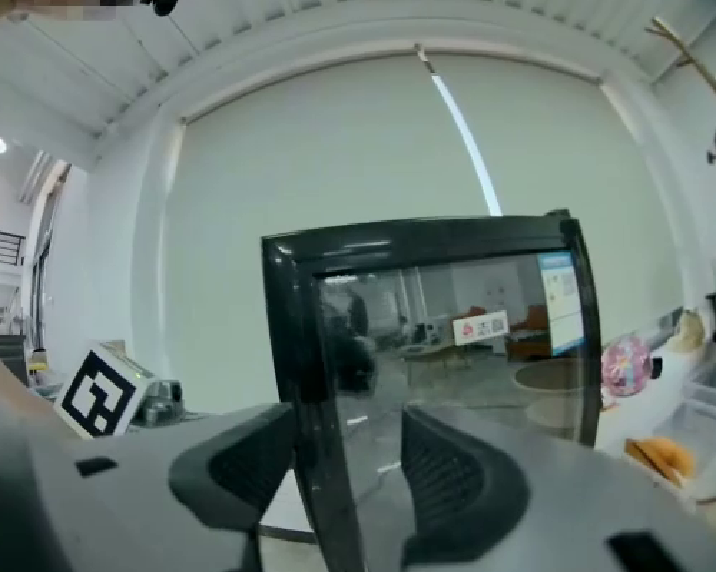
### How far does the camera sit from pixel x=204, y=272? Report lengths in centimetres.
Approximately 95.2 cm.

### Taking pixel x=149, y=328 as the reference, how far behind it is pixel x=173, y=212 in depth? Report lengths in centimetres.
Just about 18.0 cm.

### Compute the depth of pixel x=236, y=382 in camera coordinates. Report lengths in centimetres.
About 86.2 cm.

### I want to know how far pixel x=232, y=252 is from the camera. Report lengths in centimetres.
That's 94.7 cm.

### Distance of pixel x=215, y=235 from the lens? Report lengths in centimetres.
Pixel x=215, y=235 sits about 97.3 cm away.

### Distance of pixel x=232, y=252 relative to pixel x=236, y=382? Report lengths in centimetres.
It comes to 62.1 cm.

